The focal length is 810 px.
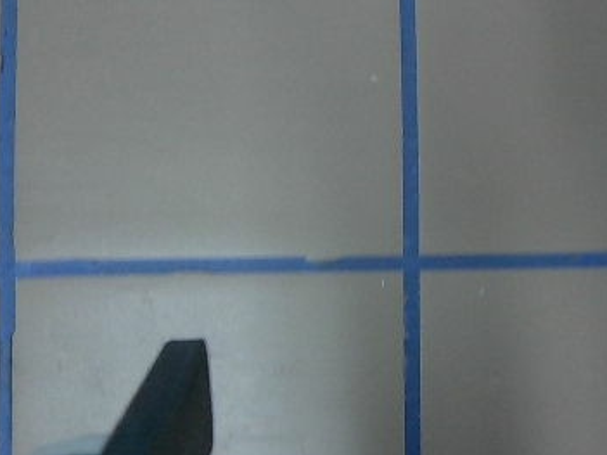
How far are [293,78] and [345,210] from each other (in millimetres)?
86

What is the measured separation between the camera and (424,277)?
1.608 ft

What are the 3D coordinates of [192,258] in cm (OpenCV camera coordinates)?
(-6.5, 1.8, 49.5)

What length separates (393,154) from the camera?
1.605 feet

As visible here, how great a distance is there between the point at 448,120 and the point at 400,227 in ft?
0.24

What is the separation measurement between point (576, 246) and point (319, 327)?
0.17m

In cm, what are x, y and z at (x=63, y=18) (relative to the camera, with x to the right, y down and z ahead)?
(-14.3, -12.6, 49.4)

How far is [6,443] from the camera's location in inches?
19.71

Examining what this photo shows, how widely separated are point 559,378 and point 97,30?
0.35 meters

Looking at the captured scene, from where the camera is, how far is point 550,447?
0.49 m

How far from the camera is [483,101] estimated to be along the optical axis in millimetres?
487

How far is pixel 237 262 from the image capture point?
494 millimetres

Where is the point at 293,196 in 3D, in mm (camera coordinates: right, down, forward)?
(-6, -19, 492)

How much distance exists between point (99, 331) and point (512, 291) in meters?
0.25

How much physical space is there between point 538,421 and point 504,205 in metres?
0.13

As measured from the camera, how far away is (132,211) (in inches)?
19.50

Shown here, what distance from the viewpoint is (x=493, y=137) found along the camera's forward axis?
48.7cm

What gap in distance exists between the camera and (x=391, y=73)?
48.8cm
